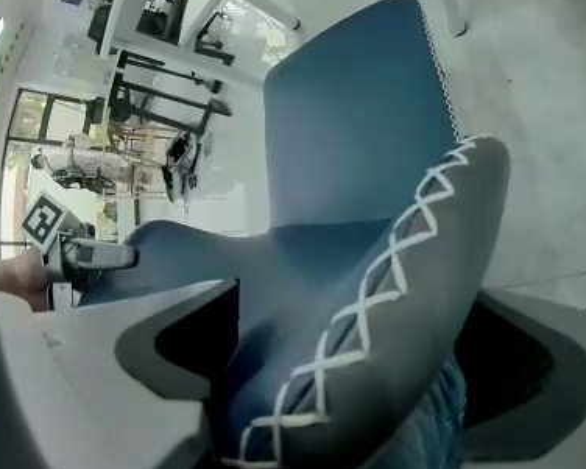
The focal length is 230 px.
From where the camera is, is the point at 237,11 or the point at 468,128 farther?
the point at 237,11

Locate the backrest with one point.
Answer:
[384, 279]

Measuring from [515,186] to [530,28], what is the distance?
0.483 meters

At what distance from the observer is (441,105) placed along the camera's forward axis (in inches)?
9.06

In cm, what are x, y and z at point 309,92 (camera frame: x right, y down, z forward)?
(2.1, -25.8, 38.2)

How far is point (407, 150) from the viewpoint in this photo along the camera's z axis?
0.882 feet

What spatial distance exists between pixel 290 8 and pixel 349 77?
1.148 m

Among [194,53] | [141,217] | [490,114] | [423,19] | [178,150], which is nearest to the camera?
[423,19]

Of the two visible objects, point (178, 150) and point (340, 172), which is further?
point (178, 150)

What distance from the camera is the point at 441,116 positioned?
9.11 inches

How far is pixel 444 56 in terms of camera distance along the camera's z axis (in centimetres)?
48.6

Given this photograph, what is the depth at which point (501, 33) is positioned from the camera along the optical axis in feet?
1.118

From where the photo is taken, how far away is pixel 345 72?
0.319 m

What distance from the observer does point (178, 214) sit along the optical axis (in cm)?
236.0

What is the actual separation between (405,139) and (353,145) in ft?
0.284

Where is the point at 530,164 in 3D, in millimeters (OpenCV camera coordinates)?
(614, -150, 401)

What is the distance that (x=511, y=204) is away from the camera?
0.463m

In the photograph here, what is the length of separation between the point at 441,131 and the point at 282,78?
356 millimetres
